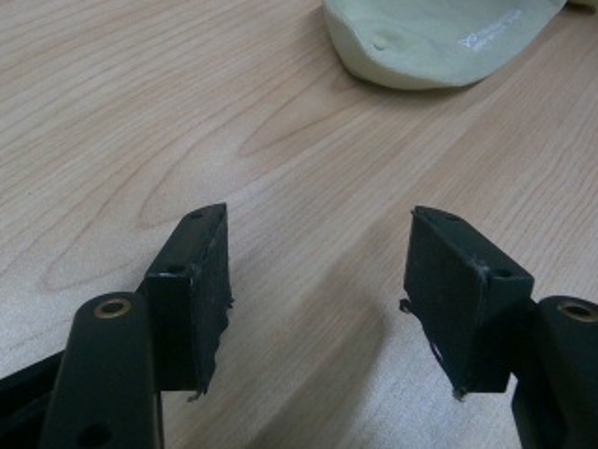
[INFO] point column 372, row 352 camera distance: 11 centimeters
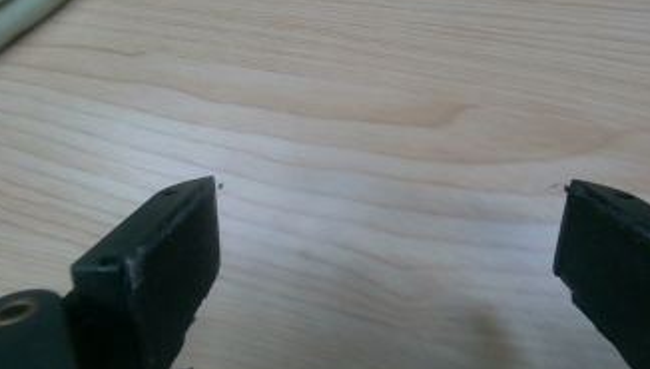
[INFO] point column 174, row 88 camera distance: 17 centimeters
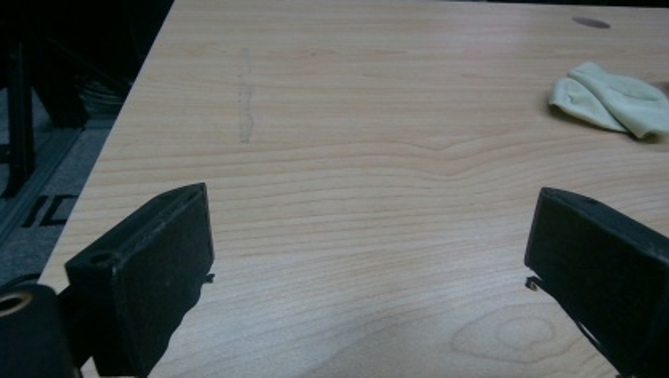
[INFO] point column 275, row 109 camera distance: 25 centimeters
